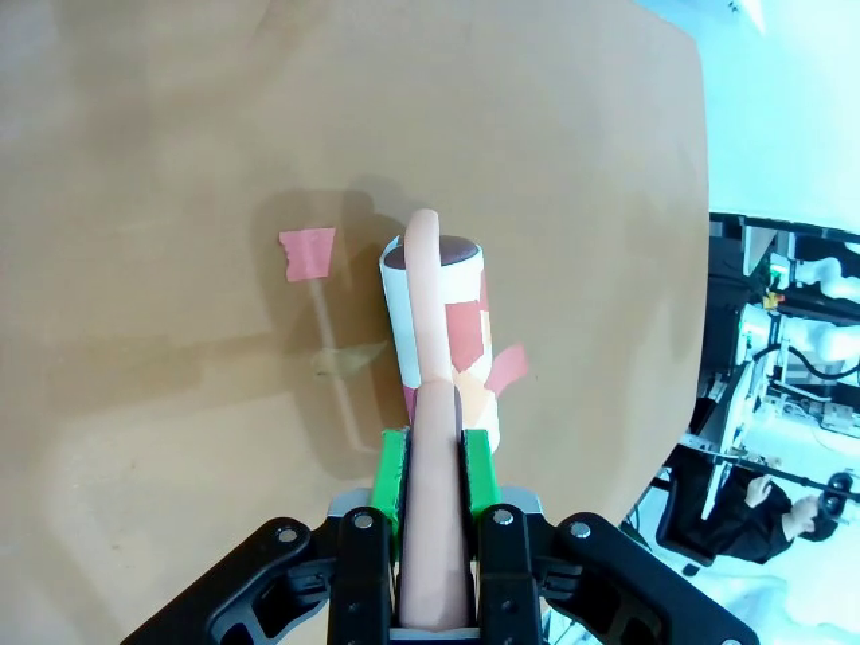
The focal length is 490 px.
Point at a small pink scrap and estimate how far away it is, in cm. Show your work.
Position in the image: (307, 250)
Endpoints: (307, 229), (307, 280)
Size in pixels = 280 - 229 = 51 px
Physical size ~ 2.0 cm
Distance = focal length * physical size / size in pixels = 490 * 2.0 / 51 = 19.2 cm
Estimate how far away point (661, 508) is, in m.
2.050
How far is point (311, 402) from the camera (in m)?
0.200
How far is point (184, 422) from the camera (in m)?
0.161
